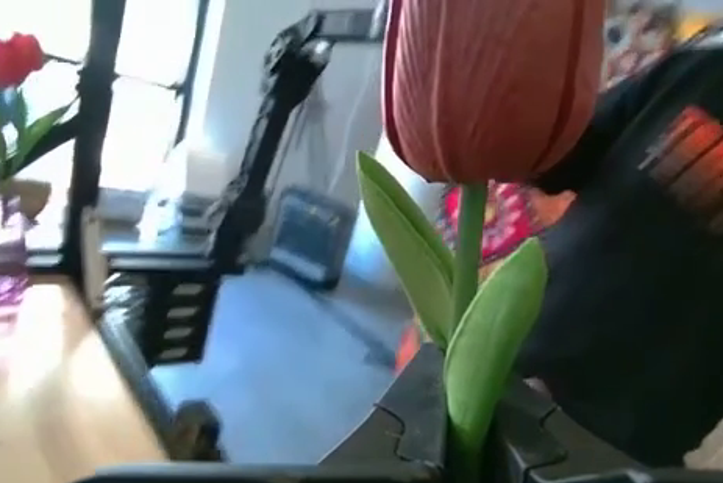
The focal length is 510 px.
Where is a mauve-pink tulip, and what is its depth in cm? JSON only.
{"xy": [497, 78], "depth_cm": 8.8}
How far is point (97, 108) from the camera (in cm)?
66.6
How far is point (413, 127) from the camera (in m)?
0.096
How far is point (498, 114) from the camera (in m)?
0.091
